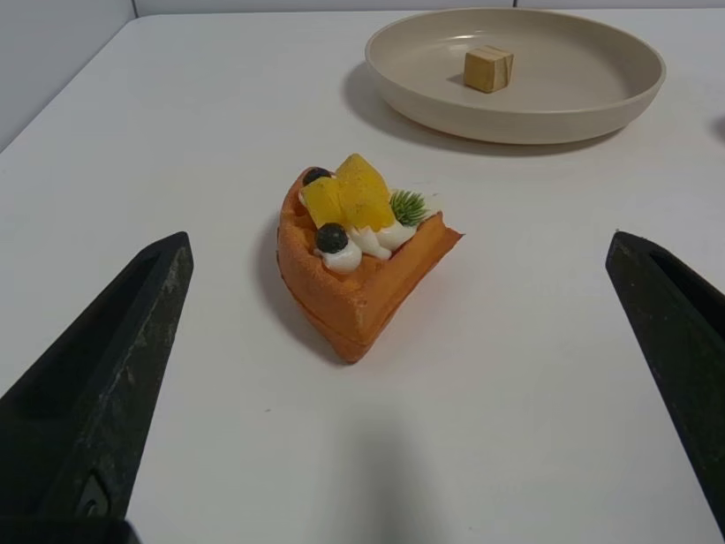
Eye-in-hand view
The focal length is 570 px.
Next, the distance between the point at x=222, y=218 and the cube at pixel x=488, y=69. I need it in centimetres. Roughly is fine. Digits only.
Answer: 23
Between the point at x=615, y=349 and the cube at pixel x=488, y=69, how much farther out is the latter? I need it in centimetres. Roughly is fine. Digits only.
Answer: 18
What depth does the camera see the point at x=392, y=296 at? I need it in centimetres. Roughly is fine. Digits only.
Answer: 23
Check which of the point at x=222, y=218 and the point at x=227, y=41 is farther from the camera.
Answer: point at x=227, y=41
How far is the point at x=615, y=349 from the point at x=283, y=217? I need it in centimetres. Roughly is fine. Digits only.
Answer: 15
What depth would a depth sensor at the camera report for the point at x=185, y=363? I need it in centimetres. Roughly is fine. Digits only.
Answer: 24
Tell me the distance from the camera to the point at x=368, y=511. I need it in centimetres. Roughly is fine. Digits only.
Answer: 19
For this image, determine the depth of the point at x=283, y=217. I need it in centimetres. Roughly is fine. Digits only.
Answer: 25
